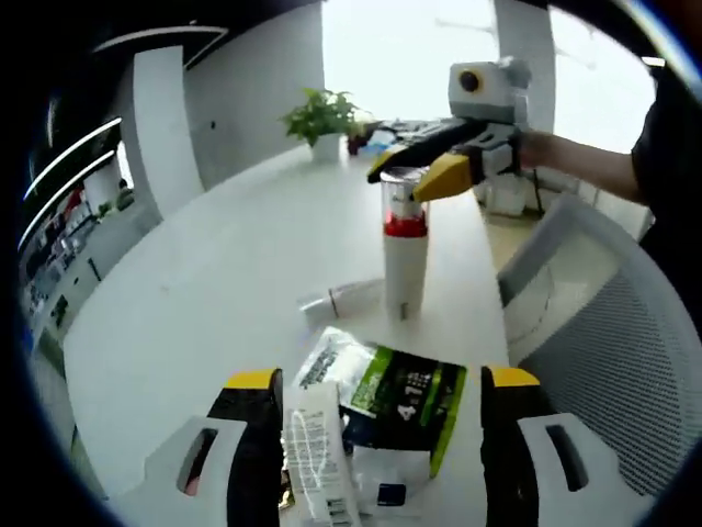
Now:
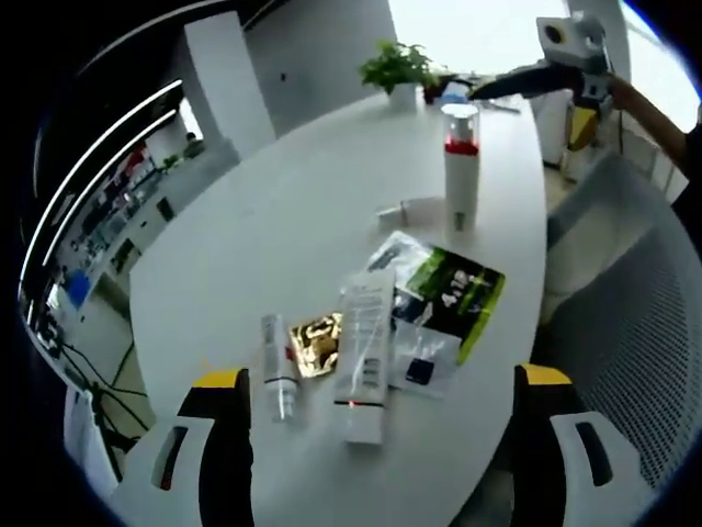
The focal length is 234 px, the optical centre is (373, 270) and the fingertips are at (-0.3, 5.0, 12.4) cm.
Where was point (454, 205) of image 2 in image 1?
[398, 294]
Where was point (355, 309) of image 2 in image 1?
[296, 441]
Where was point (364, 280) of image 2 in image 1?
[299, 400]
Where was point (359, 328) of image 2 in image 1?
[308, 464]
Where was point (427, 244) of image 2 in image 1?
[368, 342]
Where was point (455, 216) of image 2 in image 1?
[399, 307]
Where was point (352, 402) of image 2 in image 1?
out of view
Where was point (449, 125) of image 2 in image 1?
[388, 199]
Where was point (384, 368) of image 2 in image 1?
[351, 501]
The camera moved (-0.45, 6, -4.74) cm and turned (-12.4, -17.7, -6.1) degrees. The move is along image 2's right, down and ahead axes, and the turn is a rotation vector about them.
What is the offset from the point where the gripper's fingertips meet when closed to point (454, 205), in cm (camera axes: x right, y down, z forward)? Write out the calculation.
Match in image 1: (398, 294)
Lens distortion: too large to triangulate
Estimated depth ≈ 25.7 cm
Right of the camera ≈ 9.6 cm
Down from the camera ≈ -7.6 cm
From the fingertips = (right, down, depth) - fingertips = (9.6, -7.6, 25.7) - (-0.3, 5.0, 12.4) = (9.9, -12.6, 13.3) cm
Between the fingers? no
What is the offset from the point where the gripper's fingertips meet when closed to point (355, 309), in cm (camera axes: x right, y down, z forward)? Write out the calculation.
Match in image 1: (296, 441)
Lens distortion: too large to triangulate
Estimated depth ≈ 23.2 cm
Right of the camera = (x - centre x) × depth / focal length = (355 - 373) × 23.2 / 234 = -1.8 cm
Down from the camera = (y - centre y) × depth / focal length = (309 - 270) × 23.2 / 234 = 3.9 cm
From the fingertips = (right, down, depth) - fingertips = (-1.8, 3.9, 23.2) - (-0.3, 5.0, 12.4) = (-1.5, -1.1, 10.8) cm
Between the fingers? no
